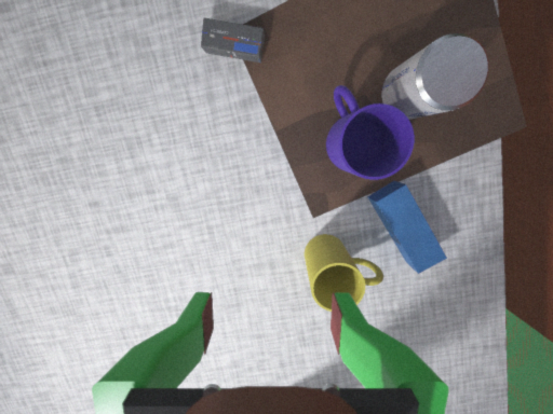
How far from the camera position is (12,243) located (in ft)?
1.485

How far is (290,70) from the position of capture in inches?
15.24

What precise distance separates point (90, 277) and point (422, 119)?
0.580 meters

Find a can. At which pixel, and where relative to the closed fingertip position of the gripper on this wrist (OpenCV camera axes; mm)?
(439, 77), offset (169, -187, 141)

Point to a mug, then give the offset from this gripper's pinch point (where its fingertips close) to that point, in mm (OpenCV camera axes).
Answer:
(368, 138), offset (136, -153, 257)

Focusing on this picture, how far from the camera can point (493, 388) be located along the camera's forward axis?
1.615 feet

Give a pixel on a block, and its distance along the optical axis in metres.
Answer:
(407, 226), 0.388 metres

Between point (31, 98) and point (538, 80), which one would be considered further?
point (538, 80)

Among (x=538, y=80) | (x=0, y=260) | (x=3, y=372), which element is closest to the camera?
(x=0, y=260)

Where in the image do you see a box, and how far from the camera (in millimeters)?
(232,40), 355 millimeters

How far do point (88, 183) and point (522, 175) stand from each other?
992mm

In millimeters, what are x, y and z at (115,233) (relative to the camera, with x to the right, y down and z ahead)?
(-260, 43, 445)

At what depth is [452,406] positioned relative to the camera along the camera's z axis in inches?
19.79

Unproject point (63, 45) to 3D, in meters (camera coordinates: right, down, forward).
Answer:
(-0.298, -0.226, 0.387)

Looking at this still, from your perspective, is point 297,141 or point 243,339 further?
point 243,339

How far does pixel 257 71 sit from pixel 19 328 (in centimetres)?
59.4

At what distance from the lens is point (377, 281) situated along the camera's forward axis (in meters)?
0.351

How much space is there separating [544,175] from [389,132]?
0.583m

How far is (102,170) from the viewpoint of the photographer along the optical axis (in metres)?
0.424

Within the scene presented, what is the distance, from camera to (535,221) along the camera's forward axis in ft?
2.364

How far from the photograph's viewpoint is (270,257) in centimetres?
44.8
